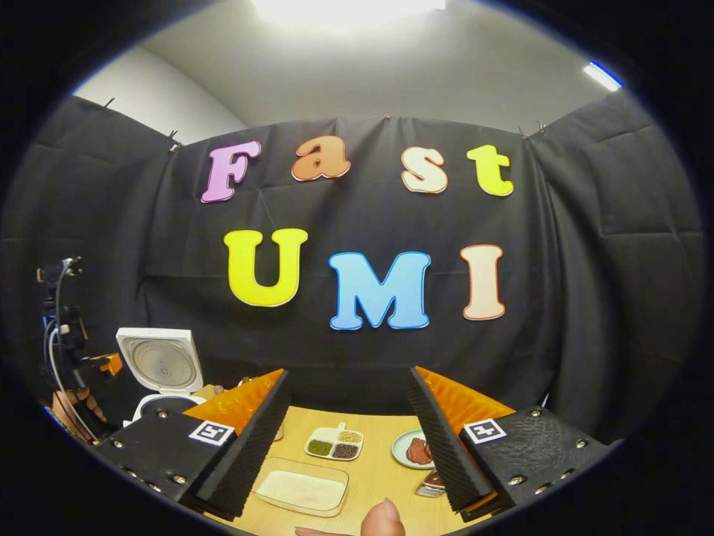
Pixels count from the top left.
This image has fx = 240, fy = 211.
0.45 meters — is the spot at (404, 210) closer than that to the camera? No.
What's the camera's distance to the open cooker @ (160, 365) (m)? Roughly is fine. 0.42
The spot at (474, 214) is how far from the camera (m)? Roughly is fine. 0.80
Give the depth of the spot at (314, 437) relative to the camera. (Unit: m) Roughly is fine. 0.53
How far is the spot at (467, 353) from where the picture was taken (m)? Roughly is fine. 0.75
